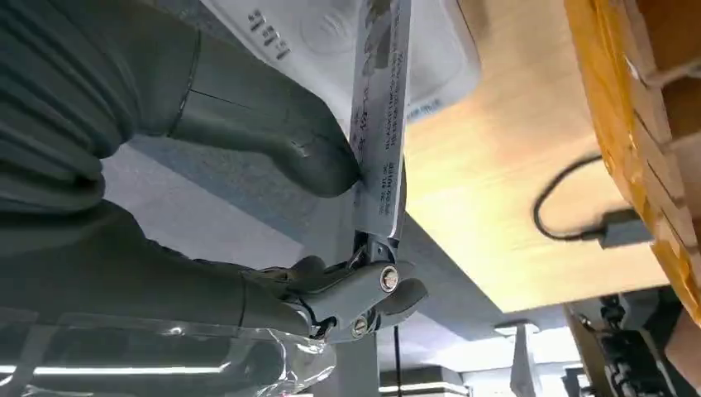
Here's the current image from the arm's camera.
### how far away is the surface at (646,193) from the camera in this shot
15.5 centimeters

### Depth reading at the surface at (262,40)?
15.5 centimeters

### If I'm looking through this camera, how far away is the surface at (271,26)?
15.0 centimeters

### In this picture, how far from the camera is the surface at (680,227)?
15.2 centimeters

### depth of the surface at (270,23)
14.9 centimeters

